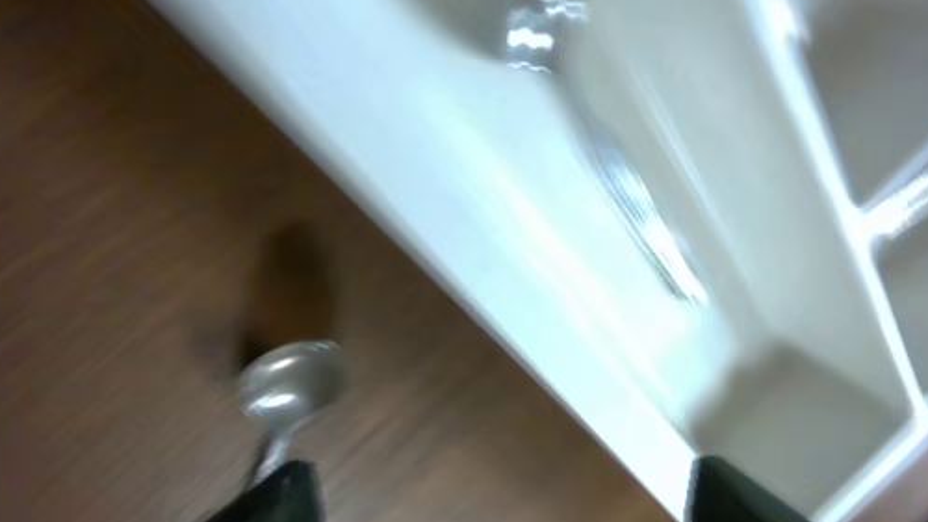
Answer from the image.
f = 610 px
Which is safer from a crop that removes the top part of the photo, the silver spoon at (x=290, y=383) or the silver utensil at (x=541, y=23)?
the silver spoon
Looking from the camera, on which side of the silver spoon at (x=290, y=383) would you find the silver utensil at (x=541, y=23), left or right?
right
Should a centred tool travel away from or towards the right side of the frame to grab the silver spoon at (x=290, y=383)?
away from
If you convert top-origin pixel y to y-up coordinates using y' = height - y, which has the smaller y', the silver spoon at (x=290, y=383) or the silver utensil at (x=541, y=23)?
the silver spoon
